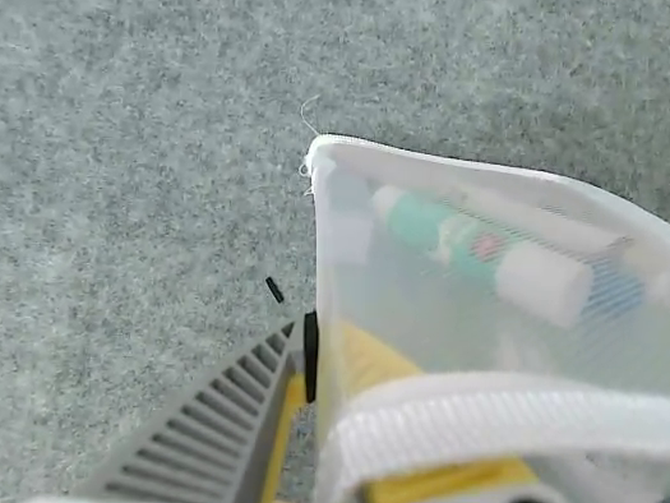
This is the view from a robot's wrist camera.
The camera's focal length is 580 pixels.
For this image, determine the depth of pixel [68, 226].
It's about 251 mm away.
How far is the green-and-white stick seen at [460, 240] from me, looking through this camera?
Roughly 248 mm.
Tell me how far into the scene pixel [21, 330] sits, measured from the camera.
252 mm, roughly.
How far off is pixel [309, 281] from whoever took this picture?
268 mm, roughly.
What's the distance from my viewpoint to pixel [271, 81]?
Depth: 258 mm.
